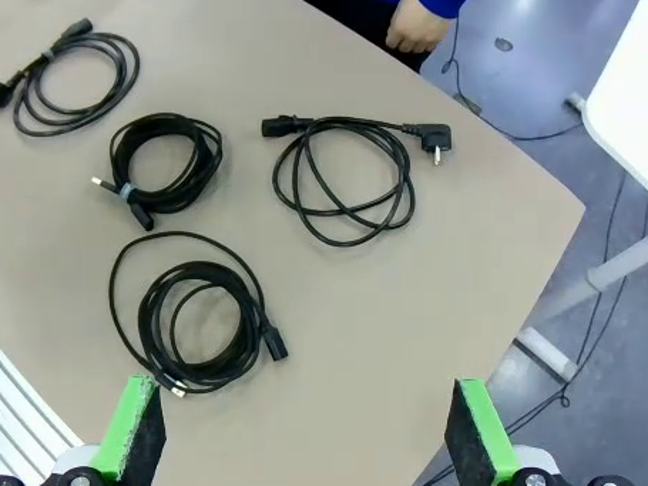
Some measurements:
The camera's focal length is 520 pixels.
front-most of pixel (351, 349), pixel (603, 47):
pixel (351, 349)
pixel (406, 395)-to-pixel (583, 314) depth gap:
1.028 meters
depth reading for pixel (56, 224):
0.526 meters
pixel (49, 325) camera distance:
0.484 meters
